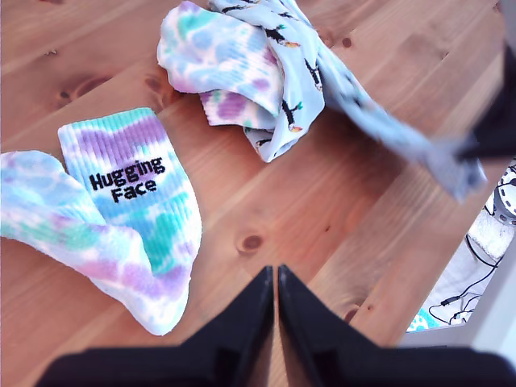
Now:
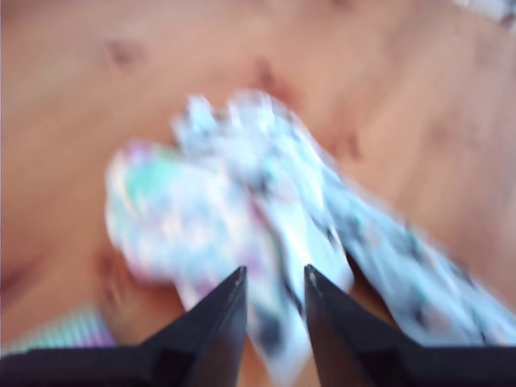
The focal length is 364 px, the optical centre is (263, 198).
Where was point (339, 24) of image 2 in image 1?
out of view
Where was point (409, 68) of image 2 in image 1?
out of view
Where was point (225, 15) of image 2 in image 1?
out of view
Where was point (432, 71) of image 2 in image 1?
out of view
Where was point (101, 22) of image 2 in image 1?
out of view
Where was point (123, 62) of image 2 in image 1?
out of view
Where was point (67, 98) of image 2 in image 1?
out of view
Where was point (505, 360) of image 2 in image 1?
on the gripper
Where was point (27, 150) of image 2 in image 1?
out of view
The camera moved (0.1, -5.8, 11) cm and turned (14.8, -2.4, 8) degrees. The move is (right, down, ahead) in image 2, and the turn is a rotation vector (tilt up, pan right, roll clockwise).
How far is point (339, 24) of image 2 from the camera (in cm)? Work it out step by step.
In image 1: out of view, so can't triangulate
Estimated depth: about 45.5 cm
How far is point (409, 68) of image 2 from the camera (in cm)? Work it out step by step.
In image 1: out of view, so can't triangulate
Estimated depth: about 42.6 cm
